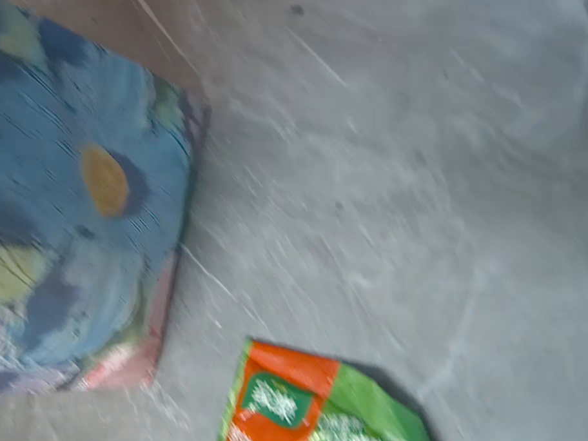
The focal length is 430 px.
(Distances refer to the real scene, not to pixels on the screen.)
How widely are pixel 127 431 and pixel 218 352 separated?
0.108 meters

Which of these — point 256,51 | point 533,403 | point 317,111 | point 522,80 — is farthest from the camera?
point 256,51

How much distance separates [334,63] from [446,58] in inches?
2.55

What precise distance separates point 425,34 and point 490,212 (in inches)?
3.95

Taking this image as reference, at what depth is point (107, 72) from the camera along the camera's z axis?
0.230m

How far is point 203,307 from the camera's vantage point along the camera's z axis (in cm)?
30.3

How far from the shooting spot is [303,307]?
10.65 inches

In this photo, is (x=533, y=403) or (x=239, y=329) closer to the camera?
(x=533, y=403)

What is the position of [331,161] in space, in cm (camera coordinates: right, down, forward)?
(2.0, -3.4, 27.5)

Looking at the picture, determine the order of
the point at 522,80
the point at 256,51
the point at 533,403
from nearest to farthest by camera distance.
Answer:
the point at 533,403 < the point at 522,80 < the point at 256,51

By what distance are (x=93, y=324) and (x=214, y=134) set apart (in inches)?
6.22

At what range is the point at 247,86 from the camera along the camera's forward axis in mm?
311

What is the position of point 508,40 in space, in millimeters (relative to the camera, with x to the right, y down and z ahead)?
(105, -84, 241)

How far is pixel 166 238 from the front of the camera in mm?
275

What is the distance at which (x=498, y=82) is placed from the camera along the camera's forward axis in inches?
9.45

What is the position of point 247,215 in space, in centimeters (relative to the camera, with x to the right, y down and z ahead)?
(-3.4, -0.3, 29.7)

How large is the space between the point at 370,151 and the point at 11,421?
0.413 m

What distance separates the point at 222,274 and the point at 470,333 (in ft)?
0.508

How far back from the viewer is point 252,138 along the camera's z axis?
30.3cm

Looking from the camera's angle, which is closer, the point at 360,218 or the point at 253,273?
the point at 360,218

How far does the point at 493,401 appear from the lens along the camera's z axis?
0.222 metres

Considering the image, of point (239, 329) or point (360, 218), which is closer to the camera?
point (360, 218)

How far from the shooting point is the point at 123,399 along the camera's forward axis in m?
0.326
